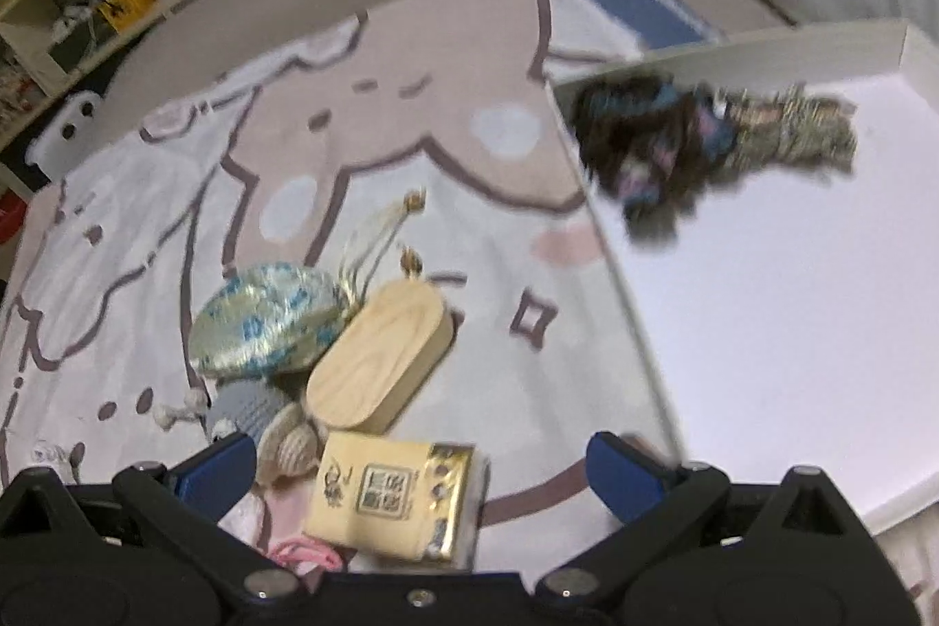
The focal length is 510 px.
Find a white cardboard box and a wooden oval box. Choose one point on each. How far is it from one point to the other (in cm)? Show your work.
White cardboard box: pixel (798, 318), depth ~ 20.2 cm
Wooden oval box: pixel (393, 343), depth ~ 25.9 cm
Offset across the image ~ 19.8 cm
Depth offset = 25.9 - 20.2 = 5.7 cm
Distance = sqrt(offset across the image**2 + depth offset**2) = sqrt(19.8**2 + 5.7**2) = 20.6 cm
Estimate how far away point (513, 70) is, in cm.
36.2
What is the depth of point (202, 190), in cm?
42.2
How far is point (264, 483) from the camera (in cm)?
24.2
